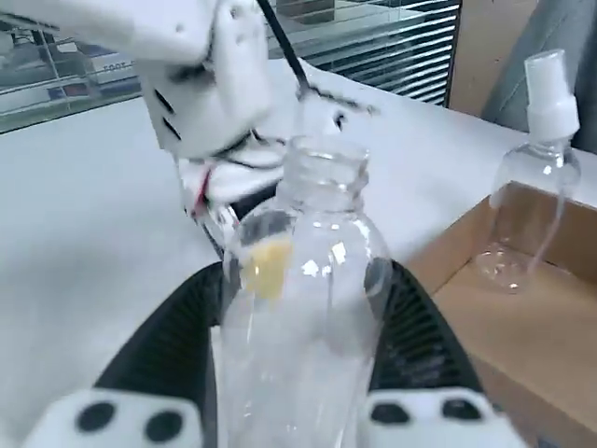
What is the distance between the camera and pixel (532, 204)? 24.4 centimeters
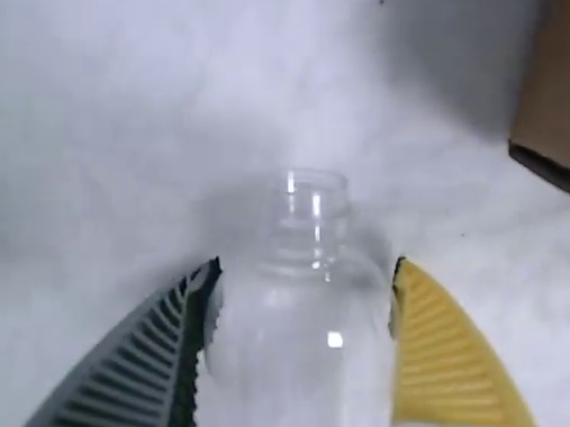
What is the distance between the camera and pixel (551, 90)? 10.8 centimeters
